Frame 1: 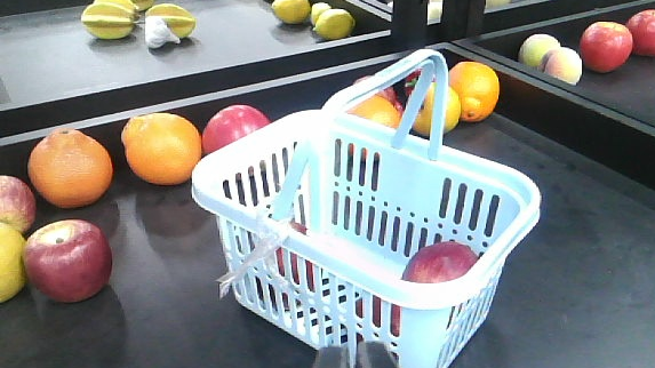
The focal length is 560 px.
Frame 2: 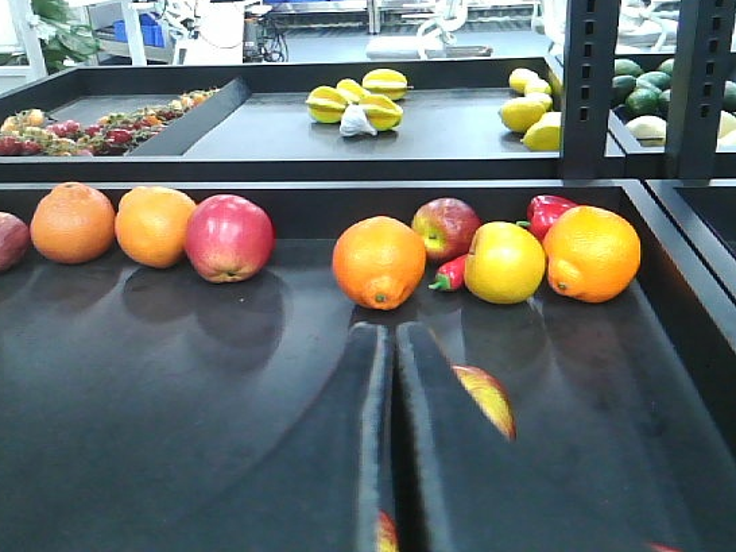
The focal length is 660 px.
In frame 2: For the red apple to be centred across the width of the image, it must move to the right.
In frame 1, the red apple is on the right.
